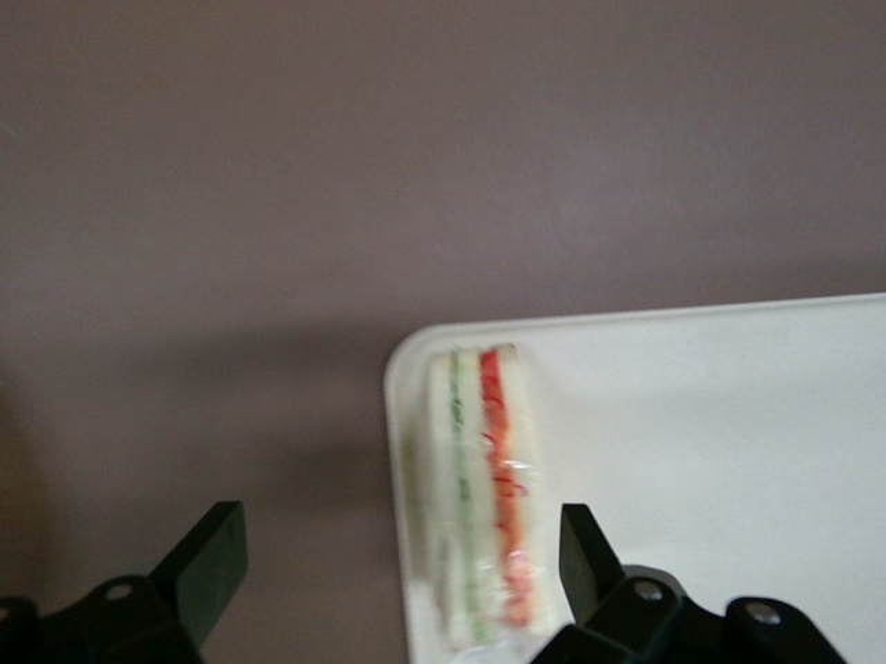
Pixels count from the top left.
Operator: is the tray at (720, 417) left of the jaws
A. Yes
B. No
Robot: B
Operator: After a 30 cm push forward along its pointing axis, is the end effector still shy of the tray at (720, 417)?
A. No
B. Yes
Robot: A
